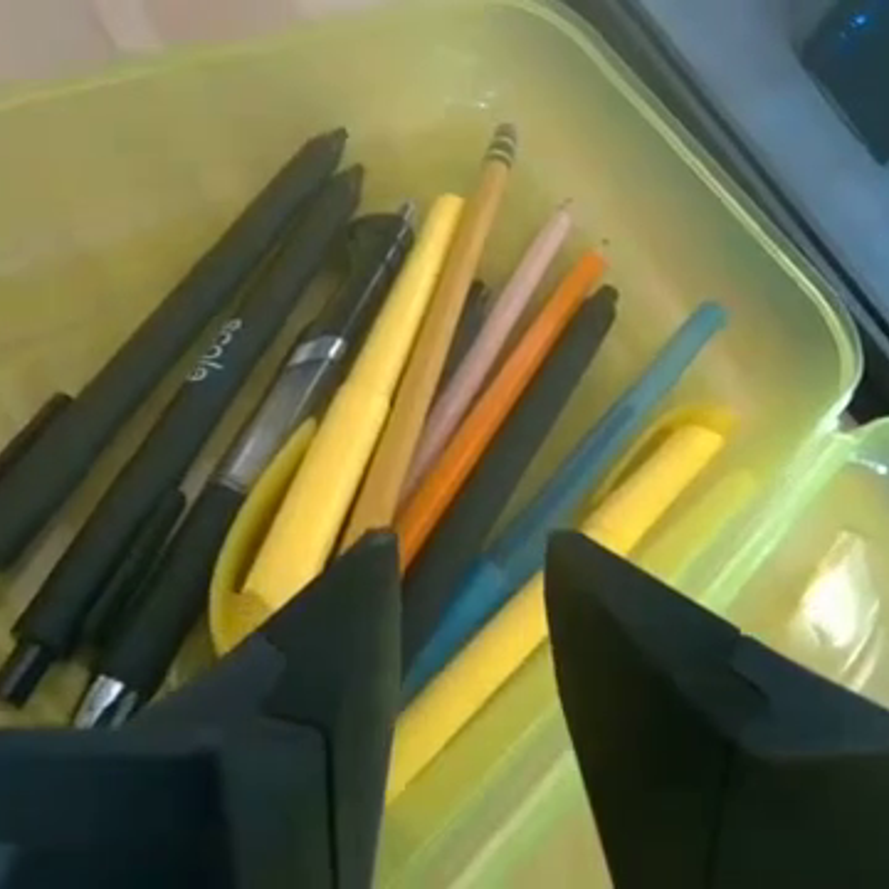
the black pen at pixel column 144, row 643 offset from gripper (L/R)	Left by 0.052 meters
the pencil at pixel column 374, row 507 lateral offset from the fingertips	Left by 0.016 meters
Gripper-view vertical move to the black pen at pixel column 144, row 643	Down
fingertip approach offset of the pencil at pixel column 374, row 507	0.038 meters
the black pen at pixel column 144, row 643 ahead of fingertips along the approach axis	0.014 meters
